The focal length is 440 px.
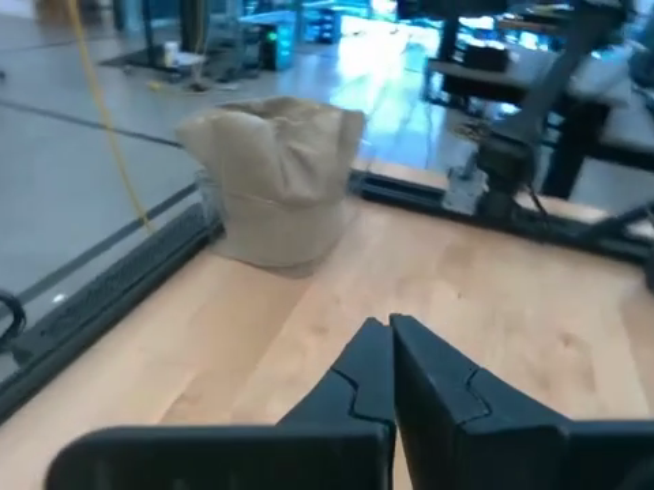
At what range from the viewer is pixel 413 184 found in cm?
77.1

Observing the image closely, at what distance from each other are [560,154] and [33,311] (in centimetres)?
182.2

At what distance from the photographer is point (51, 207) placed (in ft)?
7.554

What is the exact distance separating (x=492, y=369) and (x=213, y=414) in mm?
281

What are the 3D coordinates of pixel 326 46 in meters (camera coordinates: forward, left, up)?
(5.380, 0.002, 2.411)

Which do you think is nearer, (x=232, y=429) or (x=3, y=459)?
(x=232, y=429)

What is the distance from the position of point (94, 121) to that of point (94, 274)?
197.6cm

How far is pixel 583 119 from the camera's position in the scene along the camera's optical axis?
0.943 m

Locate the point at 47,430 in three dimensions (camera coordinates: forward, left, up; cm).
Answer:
(36.7, 23.0, -15.3)

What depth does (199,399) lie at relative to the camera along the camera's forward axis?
400 millimetres

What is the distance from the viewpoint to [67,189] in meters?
2.480

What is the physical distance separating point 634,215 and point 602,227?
4.3 cm

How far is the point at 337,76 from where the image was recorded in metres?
4.602

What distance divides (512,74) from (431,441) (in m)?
1.124

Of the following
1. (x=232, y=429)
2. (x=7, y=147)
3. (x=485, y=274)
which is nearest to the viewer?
(x=232, y=429)

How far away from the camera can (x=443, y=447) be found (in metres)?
0.065

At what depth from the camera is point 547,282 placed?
588 millimetres

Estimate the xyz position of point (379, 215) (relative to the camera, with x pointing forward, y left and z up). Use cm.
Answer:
(70.9, -8.5, 4.7)

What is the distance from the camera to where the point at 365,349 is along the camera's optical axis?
0.275 ft

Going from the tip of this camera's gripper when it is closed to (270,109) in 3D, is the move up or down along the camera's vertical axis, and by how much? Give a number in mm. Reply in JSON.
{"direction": "up", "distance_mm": 188}

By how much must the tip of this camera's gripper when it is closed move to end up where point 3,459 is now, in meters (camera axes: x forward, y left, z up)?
(0.235, 0.263, -0.145)

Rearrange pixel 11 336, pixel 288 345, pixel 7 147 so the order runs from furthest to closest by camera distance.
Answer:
pixel 7 147 → pixel 11 336 → pixel 288 345

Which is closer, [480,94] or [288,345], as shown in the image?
[288,345]

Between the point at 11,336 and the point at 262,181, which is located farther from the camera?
the point at 11,336

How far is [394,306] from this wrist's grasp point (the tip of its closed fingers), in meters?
0.424

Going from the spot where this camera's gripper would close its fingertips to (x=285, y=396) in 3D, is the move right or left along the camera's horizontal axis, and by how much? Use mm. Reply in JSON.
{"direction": "left", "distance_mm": 52}

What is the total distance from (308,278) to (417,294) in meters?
0.138
